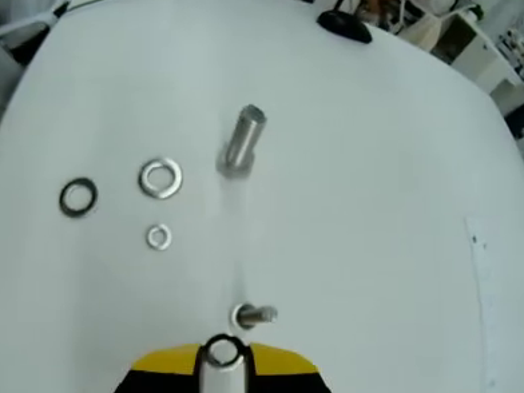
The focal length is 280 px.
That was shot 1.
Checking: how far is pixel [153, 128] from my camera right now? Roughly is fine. 235 millimeters
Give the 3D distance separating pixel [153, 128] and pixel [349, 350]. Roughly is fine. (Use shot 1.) 256 millimeters
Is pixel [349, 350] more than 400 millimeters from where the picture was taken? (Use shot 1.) No
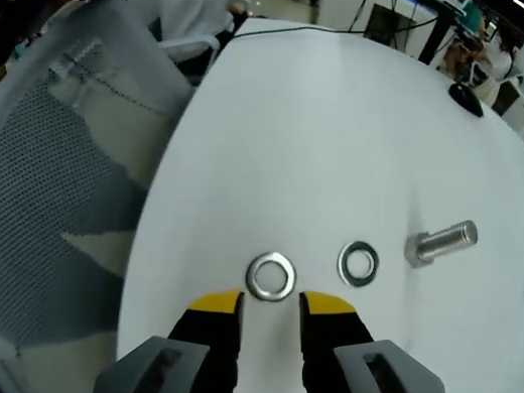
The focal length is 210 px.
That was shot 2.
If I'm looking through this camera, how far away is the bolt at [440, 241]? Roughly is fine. 112 millimeters
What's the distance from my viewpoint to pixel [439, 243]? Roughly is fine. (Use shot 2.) 113 millimeters
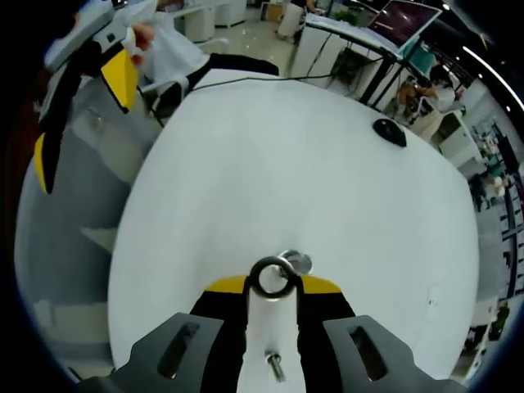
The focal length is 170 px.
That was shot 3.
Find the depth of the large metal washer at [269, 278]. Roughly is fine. 191 millimeters
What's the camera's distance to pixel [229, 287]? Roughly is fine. 84 millimeters
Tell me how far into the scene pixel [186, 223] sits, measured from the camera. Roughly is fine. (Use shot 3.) 200 millimeters
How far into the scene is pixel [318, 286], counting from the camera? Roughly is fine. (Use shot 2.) 139 millimeters
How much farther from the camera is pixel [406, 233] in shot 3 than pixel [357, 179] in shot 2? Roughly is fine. 65 millimeters
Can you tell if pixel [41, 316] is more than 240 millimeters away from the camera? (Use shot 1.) No
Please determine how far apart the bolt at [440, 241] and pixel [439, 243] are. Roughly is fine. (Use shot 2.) 2 millimeters
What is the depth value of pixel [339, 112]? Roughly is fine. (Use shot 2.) 205 millimeters
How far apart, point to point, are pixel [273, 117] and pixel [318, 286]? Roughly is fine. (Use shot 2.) 156 millimeters
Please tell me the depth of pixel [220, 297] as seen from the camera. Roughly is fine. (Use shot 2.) 91 millimeters
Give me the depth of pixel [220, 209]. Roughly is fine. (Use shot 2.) 162 millimeters
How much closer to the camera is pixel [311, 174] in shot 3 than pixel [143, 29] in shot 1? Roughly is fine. 48 millimeters
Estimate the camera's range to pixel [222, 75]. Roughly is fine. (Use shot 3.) 325 millimeters
